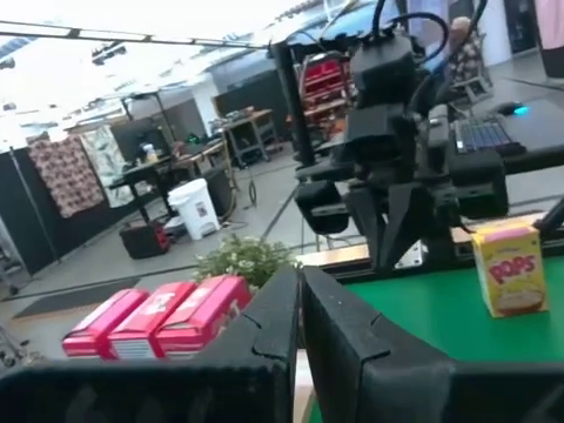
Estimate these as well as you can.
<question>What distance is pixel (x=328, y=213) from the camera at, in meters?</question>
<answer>0.403 meters</answer>
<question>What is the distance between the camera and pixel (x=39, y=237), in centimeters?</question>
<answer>469.1 centimeters</answer>
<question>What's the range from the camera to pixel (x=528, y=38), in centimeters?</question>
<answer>531.7 centimeters</answer>
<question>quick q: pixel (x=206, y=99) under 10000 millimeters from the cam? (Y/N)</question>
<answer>Y</answer>
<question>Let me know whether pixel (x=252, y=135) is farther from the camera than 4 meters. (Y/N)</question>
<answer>Y</answer>
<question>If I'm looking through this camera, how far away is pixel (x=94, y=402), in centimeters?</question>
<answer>3.5 centimeters</answer>
